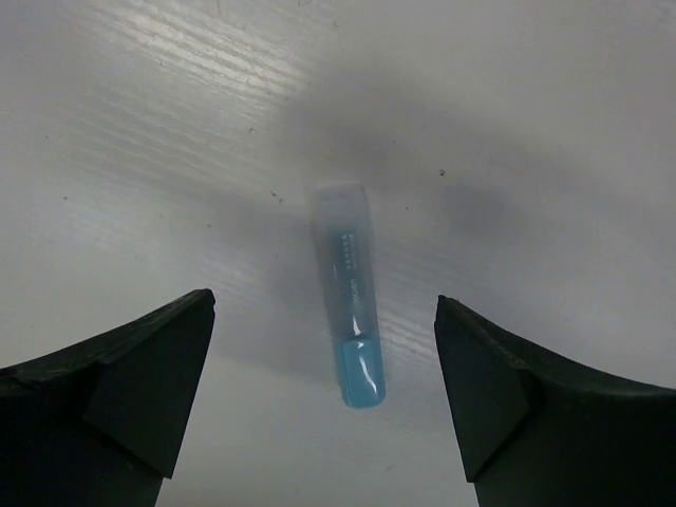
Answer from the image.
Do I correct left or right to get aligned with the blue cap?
right
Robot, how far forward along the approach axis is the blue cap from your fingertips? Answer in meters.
0.011
